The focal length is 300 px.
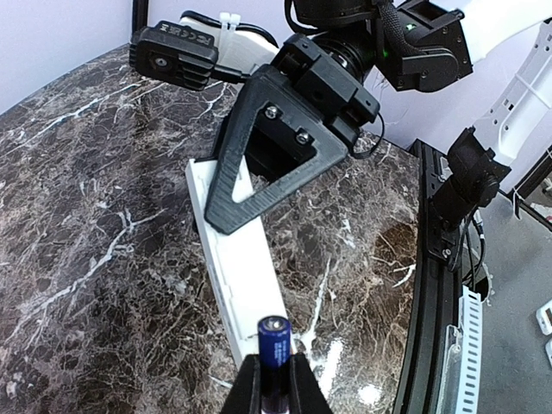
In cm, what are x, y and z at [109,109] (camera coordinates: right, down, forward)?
(-25.7, -15.8, 41.2)

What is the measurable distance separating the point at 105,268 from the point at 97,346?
0.260 feet

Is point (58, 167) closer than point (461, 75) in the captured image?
No

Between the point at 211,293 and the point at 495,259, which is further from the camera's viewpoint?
the point at 495,259

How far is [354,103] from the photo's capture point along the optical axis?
0.480 ft

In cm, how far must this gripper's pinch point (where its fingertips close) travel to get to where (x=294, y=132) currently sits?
10.8

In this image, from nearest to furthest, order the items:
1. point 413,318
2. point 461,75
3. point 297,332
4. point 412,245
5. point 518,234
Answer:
1. point 461,75
2. point 297,332
3. point 413,318
4. point 412,245
5. point 518,234

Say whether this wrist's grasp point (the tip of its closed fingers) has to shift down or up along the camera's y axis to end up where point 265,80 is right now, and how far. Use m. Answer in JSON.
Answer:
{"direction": "up", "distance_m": 0.119}

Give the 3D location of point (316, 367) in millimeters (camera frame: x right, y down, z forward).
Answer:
(45, 150, 249)

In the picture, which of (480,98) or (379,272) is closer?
(379,272)

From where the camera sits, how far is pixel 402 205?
423 mm

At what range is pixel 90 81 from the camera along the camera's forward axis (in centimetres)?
45.4

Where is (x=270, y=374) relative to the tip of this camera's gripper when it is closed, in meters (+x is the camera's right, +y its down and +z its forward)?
(-0.002, -0.002, -0.010)

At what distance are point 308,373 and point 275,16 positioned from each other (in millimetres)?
625

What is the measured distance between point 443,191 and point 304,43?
0.361 m

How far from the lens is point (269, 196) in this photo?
0.142 metres

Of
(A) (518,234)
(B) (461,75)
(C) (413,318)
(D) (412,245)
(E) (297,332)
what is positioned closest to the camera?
(B) (461,75)

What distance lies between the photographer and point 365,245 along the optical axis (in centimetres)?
35.7

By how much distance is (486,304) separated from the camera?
13.14 inches

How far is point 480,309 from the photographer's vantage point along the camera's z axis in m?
0.328

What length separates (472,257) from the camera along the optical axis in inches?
15.26

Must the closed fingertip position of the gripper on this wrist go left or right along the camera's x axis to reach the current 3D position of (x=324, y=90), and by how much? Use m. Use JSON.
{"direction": "right", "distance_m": 0.026}

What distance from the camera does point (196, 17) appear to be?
14.8 centimetres

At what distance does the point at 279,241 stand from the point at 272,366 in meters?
0.251

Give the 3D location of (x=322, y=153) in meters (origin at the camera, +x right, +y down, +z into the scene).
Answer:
(0.027, -0.028, 0.149)

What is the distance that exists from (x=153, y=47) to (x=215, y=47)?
3.6 cm

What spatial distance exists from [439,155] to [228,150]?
581 mm
